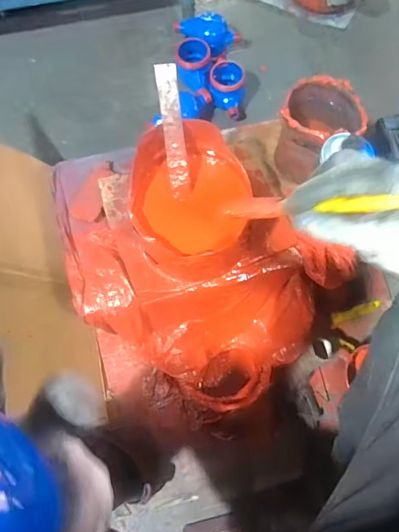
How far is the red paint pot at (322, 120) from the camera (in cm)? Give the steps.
Edges: (274, 164), (359, 99)
Real size ≈ 15.9 cm
Apparent size = √((359 - 274)² + (164 - 99)²) = 107 px
Focal length ≈ 420 px
Depth = focal length · real size / apparent size = 420 · 15.9 / 107 = 62.4 cm
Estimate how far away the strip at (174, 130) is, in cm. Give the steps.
Edges: (164, 63), (182, 197)
Real size ≈ 17.1 cm
Apparent size = √((182 - 164)² + (197 - 63)²) = 135 px
Depth = focal length · real size / apparent size = 420 · 17.1 / 135 = 53.2 cm
